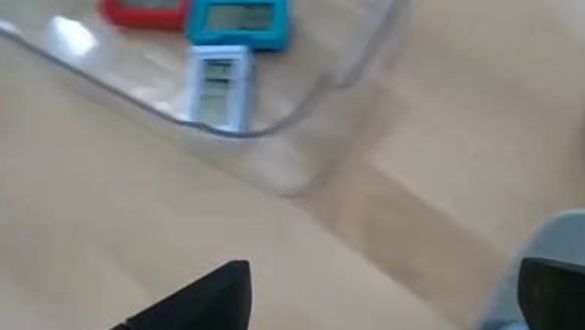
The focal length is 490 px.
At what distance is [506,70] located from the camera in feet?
1.00

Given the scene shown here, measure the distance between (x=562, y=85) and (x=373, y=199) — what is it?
139mm

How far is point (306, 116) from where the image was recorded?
1.041ft

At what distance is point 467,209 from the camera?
276 mm

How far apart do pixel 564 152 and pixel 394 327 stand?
144mm

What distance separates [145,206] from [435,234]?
17.6cm

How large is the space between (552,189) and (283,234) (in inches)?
6.23

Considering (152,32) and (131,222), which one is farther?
(152,32)

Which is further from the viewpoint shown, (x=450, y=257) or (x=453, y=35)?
(x=453, y=35)

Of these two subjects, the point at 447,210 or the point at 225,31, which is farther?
the point at 225,31

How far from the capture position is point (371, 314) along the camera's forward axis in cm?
26.3

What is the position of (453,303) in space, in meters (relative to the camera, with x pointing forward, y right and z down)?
(0.257, 0.088, 0.075)

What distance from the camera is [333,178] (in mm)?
298

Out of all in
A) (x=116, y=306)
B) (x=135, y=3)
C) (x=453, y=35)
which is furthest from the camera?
(x=135, y=3)

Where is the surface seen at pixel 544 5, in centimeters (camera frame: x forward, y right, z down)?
(31.8, 16.7, -10.6)

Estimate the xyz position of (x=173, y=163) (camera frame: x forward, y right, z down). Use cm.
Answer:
(32.1, -7.3, 0.0)

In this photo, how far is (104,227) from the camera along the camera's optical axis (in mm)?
313

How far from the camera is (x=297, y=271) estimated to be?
0.28 meters

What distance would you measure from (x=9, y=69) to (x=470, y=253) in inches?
13.24

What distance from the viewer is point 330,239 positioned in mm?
284

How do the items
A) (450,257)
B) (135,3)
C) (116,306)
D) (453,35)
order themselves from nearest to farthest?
(450,257), (116,306), (453,35), (135,3)

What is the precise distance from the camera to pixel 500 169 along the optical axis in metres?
0.28

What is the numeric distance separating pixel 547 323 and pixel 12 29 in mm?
411
